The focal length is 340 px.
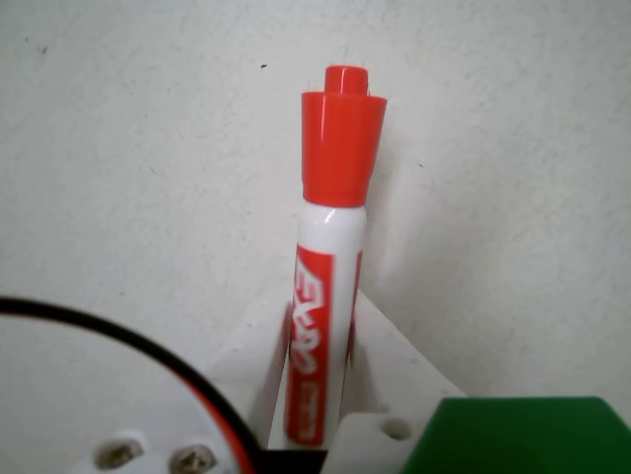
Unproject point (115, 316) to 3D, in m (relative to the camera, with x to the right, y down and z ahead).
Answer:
(-0.075, 0.028, 0.130)

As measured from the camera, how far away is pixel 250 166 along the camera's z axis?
0.108 metres

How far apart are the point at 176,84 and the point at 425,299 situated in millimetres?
104

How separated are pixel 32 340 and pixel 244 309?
0.090 metres

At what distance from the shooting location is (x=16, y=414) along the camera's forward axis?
0.150 metres

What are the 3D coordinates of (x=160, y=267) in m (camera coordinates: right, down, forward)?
(-0.054, 0.009, 0.122)

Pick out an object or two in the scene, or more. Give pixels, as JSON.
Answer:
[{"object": "red marker", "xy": [327, 268]}]

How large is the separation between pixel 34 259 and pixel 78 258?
0.71 inches

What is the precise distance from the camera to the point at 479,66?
0.305 ft

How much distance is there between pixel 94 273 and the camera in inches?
4.92

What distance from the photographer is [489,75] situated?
94mm

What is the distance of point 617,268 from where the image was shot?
107 mm

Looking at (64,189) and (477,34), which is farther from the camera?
(64,189)

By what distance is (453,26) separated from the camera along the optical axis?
0.296 ft

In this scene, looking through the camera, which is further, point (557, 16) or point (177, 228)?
point (177, 228)

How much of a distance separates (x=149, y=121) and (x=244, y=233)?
0.146ft

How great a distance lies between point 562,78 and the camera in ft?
0.301

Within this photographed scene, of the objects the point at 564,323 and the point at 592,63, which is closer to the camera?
the point at 592,63
